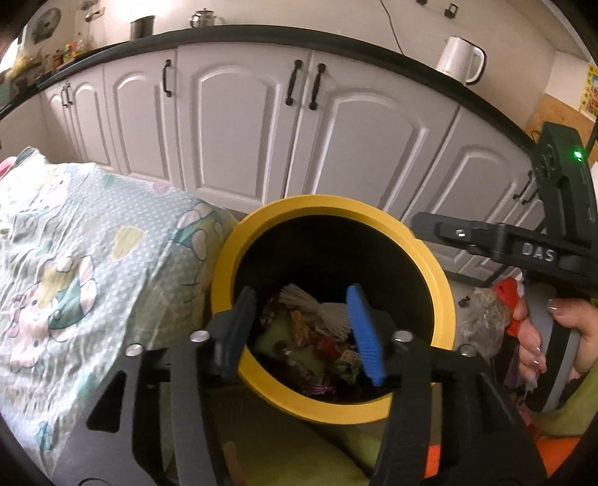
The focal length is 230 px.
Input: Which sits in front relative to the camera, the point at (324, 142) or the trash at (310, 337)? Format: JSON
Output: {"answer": "trash at (310, 337)"}
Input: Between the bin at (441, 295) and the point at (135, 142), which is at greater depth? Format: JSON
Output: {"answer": "point at (135, 142)"}
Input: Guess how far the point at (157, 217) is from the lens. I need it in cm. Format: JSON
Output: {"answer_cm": 17}
